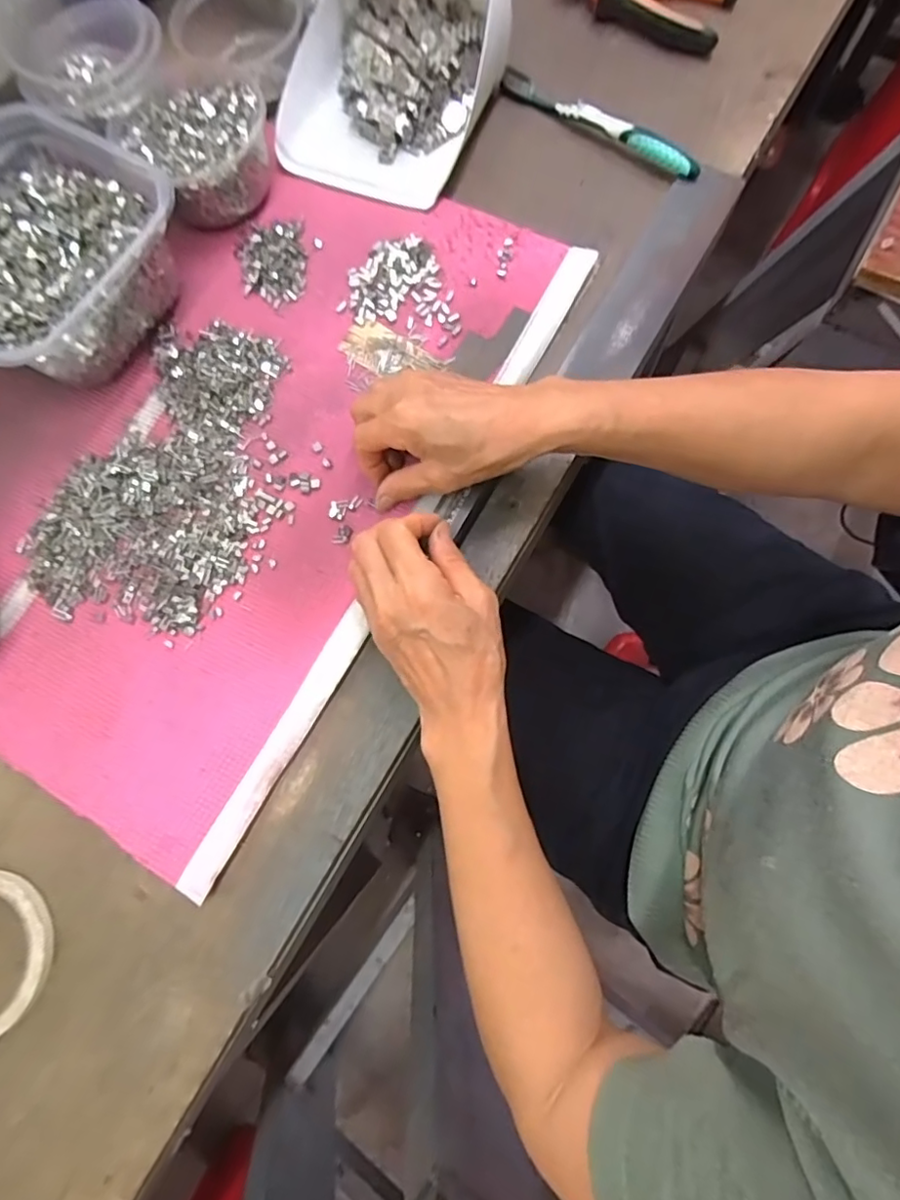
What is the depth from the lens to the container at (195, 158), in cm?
44.1
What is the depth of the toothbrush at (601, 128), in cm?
46.1
